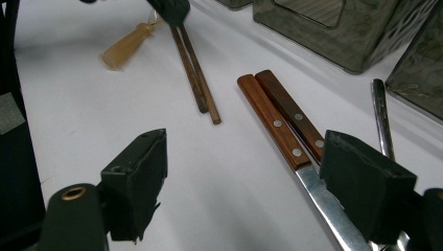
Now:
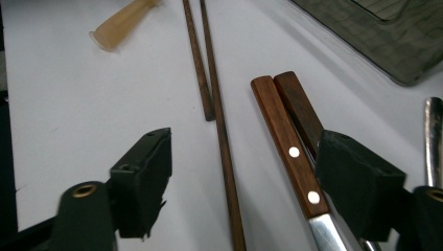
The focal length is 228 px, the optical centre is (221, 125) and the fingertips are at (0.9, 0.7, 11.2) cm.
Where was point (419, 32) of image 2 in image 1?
[356, 34]
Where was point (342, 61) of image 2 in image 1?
[306, 62]
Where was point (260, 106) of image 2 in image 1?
[246, 96]
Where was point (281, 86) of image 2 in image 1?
[261, 80]
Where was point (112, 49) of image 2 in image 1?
[117, 68]
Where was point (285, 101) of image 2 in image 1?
[266, 90]
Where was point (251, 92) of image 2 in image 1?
[238, 88]
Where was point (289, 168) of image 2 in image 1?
[275, 135]
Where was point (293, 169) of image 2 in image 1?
[278, 136]
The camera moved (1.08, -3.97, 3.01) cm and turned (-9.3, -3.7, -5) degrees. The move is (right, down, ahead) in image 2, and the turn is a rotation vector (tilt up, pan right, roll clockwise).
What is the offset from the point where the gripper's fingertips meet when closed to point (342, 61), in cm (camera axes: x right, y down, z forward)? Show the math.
Match in image 1: (306, 62)
Lens distortion: small
With the camera's turn undone = (306, 62) rotated by (9.3, 3.7, 5) degrees = (336, 27)
Shift in y = 27 - 61 = -34 px
Pixels from centre = 27 - 125 = -98 px
Depth = (focal length * move down - pixels from centre * move ahead) / shift = (228 * (-3.97) - (-98) * 3.01) / (-34) = (-905.16 - (-294.98)) / (-34) = -610.18 / (-34) = 17.9 cm
Right of the camera = (x - centre x) * depth / focal length = (342 - 221) * 17.9 / 228 = 9.5 cm
Down from the camera = (y - centre y) * depth / focal length = (61 - 125) * 17.9 / 228 = -5.0 cm
Offset = (right, down, depth) - fingertips = (9.5, -5.0, 17.9) - (0.9, 0.7, 11.2) = (8.6, -5.7, 6.7) cm
Between the fingers? no
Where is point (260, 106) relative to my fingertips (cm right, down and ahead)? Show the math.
Match in image 1: (246, 96)
Lens distortion: small
With the camera's turn undone = (246, 96) rotated by (9.3, 3.7, 5) degrees = (266, 60)
Shift in y = 60 - 106 = -46 px
Pixels from centre = 60 - 125 = -65 px
Depth = (focal length * move down - pixels from centre * move ahead) / shift = (228 * (-3.97) - (-65) * 3.01) / (-46) = (-905.16 - (-195.65)) / (-46) = -709.51 / (-46) = 15.4 cm
Right of the camera = (x - centre x) * depth / focal length = (260 - 221) * 15.4 / 228 = 2.6 cm
Down from the camera = (y - centre y) * depth / focal length = (106 - 125) * 15.4 / 228 = -1.3 cm
Offset = (right, down, depth) - fingertips = (2.6, -1.3, 15.4) - (0.9, 0.7, 11.2) = (1.7, -2.0, 4.2) cm
Between the fingers? no
